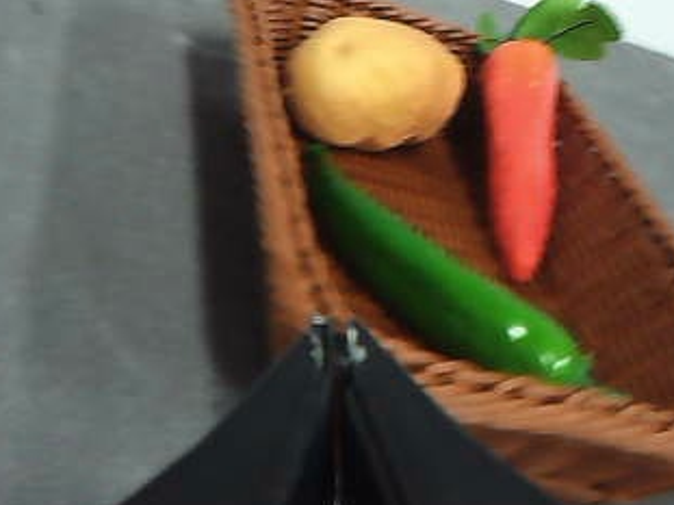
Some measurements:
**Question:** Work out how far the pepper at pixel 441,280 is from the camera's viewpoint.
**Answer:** around 35.7 cm

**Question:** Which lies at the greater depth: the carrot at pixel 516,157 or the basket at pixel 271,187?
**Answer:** the carrot

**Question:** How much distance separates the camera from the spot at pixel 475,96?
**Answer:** around 52.0 cm

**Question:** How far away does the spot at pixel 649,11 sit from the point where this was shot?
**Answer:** around 88.1 cm

